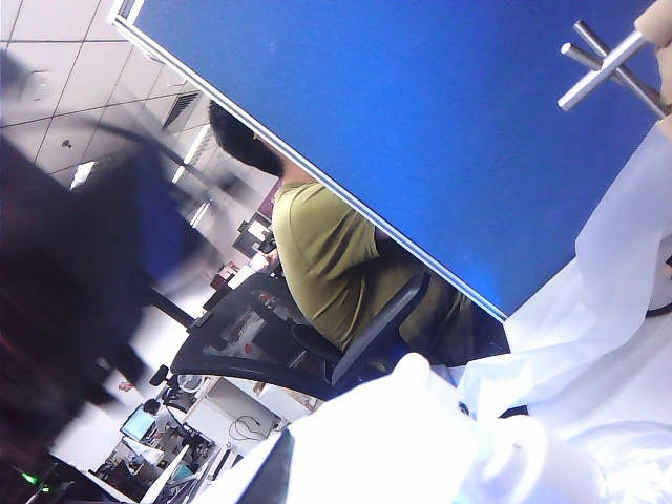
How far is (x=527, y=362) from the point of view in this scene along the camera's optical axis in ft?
1.143

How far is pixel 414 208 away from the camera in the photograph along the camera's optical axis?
43.8cm

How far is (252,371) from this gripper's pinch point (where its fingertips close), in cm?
90.4

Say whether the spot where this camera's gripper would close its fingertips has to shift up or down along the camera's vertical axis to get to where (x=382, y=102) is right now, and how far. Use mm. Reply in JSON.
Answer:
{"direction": "up", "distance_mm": 163}

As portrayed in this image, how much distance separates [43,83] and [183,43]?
3.089 m

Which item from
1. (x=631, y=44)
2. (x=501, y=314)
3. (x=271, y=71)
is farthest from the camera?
(x=501, y=314)

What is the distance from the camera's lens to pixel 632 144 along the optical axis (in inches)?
15.02

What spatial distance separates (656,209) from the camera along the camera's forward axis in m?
0.324

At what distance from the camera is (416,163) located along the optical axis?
42.1 centimetres

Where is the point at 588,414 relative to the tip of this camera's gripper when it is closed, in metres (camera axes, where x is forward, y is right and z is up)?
(0.201, 0.161, -0.064)

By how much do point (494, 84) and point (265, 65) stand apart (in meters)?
0.191

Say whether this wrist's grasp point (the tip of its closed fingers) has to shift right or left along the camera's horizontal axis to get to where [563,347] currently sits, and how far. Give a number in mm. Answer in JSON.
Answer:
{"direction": "right", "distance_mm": 161}

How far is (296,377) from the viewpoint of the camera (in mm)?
958

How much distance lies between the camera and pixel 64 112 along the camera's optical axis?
127.68 inches

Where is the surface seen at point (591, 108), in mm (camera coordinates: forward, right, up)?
(377, 196, 111)

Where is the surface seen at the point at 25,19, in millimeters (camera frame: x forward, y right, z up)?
(2438, -1623, 1186)

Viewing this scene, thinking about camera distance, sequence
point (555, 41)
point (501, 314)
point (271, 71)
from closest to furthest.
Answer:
point (555, 41), point (271, 71), point (501, 314)

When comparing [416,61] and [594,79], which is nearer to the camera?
[594,79]

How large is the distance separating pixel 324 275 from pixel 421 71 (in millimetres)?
585

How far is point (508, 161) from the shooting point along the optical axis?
0.405 m

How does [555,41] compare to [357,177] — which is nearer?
[555,41]

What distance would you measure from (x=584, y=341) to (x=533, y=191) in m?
0.141

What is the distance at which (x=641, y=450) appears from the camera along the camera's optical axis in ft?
0.796

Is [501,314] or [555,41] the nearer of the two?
[555,41]

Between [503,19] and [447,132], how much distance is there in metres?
0.092

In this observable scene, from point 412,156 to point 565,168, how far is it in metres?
0.126

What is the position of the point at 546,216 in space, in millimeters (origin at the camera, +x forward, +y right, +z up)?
(418, 178, 29)
